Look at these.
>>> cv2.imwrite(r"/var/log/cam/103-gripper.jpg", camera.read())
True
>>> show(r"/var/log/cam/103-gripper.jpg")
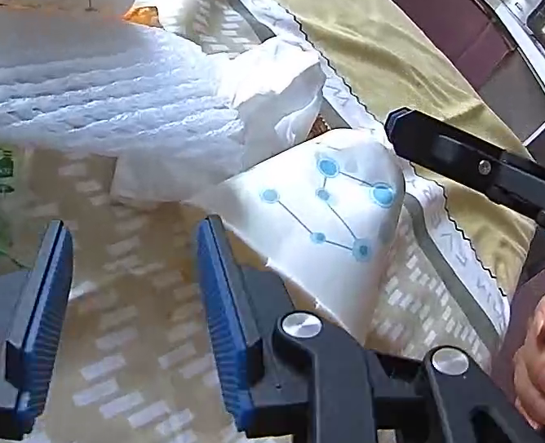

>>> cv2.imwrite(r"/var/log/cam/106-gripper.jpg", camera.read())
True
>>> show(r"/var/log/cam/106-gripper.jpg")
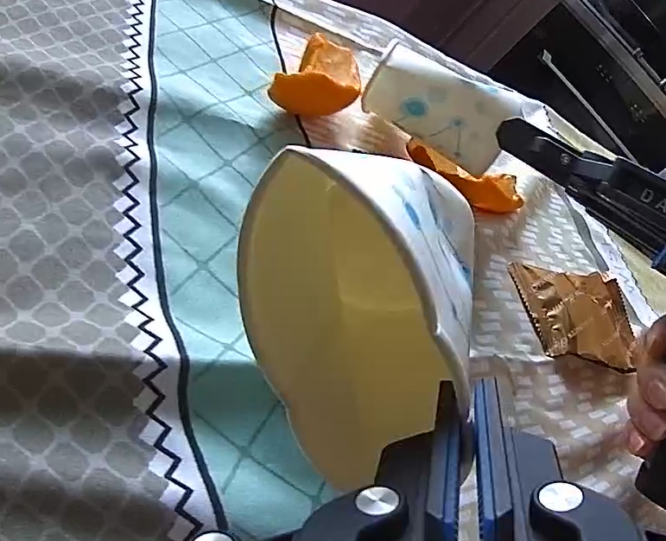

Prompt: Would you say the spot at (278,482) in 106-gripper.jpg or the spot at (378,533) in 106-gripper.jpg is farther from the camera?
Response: The spot at (278,482) in 106-gripper.jpg

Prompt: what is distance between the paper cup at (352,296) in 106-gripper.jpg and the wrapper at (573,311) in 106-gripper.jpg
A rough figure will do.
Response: 0.21 m

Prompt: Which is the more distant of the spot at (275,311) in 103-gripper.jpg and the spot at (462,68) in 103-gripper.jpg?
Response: The spot at (462,68) in 103-gripper.jpg

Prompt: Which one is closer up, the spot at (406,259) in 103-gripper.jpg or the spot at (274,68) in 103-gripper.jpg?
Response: The spot at (274,68) in 103-gripper.jpg

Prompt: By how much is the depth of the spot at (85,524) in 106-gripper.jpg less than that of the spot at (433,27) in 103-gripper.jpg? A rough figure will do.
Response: 1.49 m

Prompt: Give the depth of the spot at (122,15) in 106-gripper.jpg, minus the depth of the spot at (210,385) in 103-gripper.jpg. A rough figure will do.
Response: 0.06 m

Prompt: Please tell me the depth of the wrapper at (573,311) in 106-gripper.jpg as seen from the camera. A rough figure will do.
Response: 0.30 m

